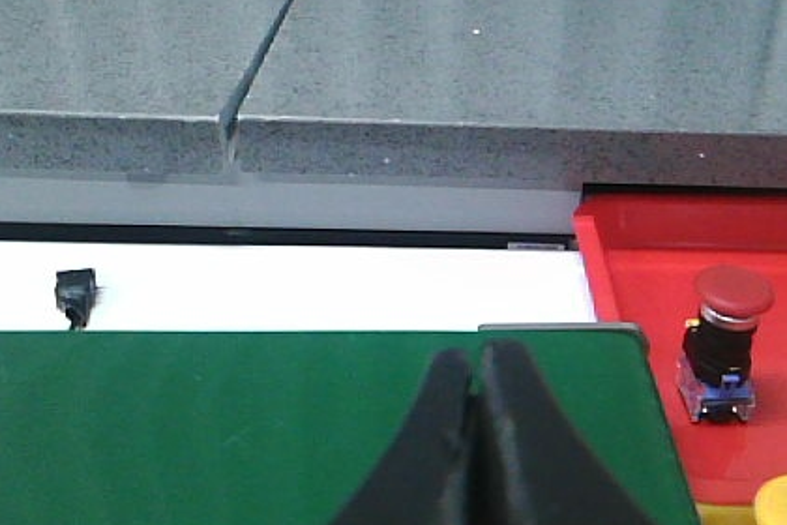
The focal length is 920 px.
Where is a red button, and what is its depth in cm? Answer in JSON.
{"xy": [733, 291], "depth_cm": 45.1}
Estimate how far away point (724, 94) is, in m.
0.622
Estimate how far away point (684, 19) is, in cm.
75.4
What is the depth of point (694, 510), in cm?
34.5
